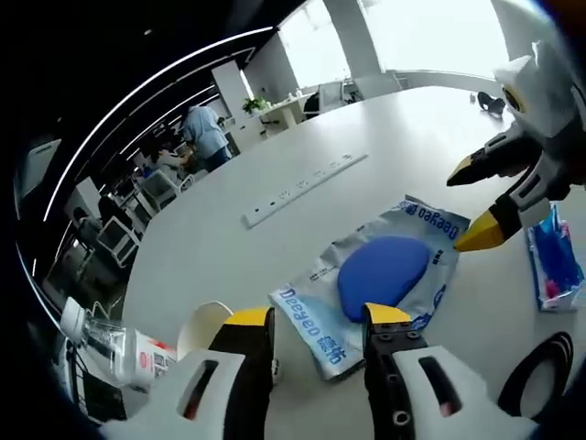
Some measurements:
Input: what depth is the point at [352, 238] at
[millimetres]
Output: 225
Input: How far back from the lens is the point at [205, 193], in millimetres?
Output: 577
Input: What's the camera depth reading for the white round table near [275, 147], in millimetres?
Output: 671
